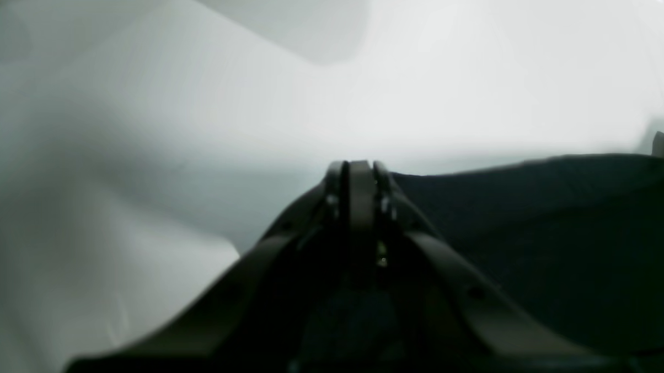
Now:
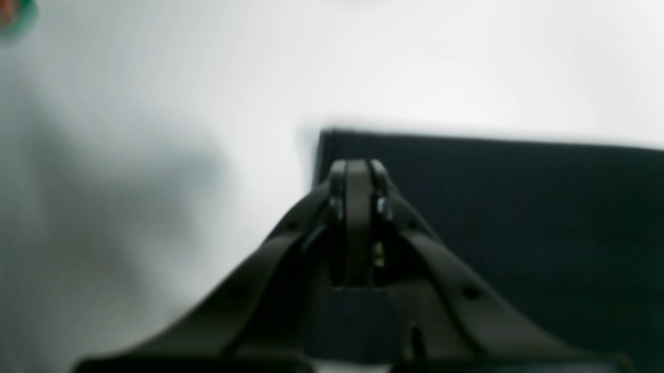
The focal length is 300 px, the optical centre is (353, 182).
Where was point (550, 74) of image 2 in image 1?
[451, 149]
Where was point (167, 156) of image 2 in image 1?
[109, 235]
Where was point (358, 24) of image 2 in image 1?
[298, 108]
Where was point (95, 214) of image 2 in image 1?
[19, 306]
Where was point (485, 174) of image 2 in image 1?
hidden
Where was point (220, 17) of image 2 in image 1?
[166, 98]
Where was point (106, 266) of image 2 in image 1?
[34, 364]
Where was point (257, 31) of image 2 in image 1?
[205, 112]
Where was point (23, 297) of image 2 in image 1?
out of view
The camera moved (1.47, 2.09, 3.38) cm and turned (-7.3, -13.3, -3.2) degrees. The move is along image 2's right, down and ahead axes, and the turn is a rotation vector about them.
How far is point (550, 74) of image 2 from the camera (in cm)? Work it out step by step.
In image 1: (451, 149)
Lens distortion: small
With the camera's turn undone = (451, 149) rotated by (7.3, 13.3, 3.2) degrees = (543, 112)
Parallax in y = 112 − 74 = 38 px
Pixels from centre = 112 − 182 = -70 px
Depth = (focal length × move down − pixels from centre × move ahead) ÷ parallax = (300 × 2.09 − (-70) × 3.38) ÷ 38 = (627 − (-236.6)) ÷ 38 = 863.6 ÷ 38 = 22.7 cm
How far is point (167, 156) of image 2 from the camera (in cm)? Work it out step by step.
In image 1: (109, 235)
Lens distortion: small
With the camera's turn undone = (109, 235) rotated by (7.3, 13.3, 3.2) degrees = (208, 182)
Parallax in x = 208 − 167 = 41 px
Pixels from centre = 208 − 353 = -145 px
Depth = (focal length × move right − pixels from centre × move ahead) ÷ parallax = (300 × 1.47 − (-145) × 3.38) ÷ 41 = (441 − (-490.1)) ÷ 41 = 931.1 ÷ 41 = 22.7 cm
